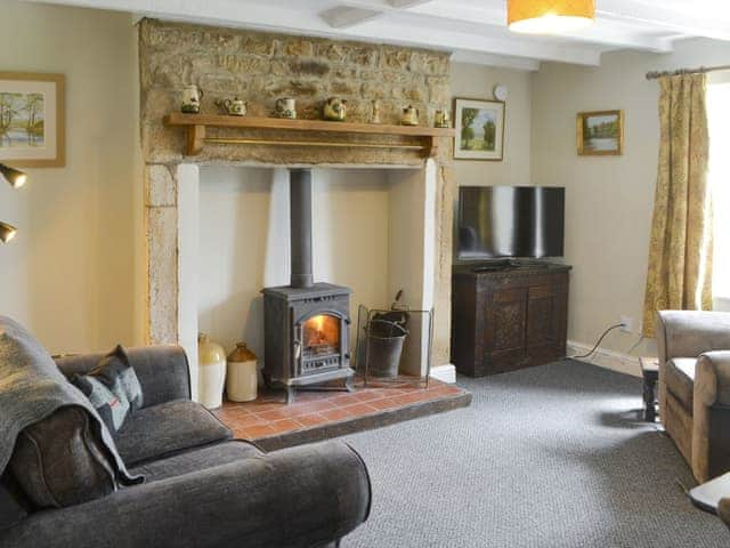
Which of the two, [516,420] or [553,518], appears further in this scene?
[516,420]

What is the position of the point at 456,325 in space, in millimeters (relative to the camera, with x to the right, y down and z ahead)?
(656, 371, 5461)

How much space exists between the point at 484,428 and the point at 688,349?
118cm

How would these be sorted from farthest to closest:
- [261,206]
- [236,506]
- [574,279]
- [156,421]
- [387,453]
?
[574,279] → [261,206] → [387,453] → [156,421] → [236,506]

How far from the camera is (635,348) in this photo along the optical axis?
5.49m

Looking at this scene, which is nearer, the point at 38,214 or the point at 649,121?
the point at 38,214

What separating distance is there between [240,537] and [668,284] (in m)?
3.90

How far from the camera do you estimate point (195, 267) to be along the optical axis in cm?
419

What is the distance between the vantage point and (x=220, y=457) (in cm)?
261

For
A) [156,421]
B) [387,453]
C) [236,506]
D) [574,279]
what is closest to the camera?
[236,506]

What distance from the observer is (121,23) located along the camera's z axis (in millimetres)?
4133

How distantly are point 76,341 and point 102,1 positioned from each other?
1804 mm

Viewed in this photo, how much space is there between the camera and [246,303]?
4715mm

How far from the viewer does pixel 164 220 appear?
4062 mm

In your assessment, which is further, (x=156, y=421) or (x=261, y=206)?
(x=261, y=206)

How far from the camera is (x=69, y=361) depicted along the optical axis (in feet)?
10.4

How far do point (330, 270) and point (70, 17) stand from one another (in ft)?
6.99

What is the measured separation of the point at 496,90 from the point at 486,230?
1118 millimetres

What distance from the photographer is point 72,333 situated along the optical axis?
4.19m

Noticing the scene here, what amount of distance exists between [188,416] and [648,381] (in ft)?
8.86

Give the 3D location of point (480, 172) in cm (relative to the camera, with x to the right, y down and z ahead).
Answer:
(89, -77, 587)

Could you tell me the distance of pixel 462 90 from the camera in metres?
5.70

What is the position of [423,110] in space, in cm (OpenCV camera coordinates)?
(38, -105, 491)
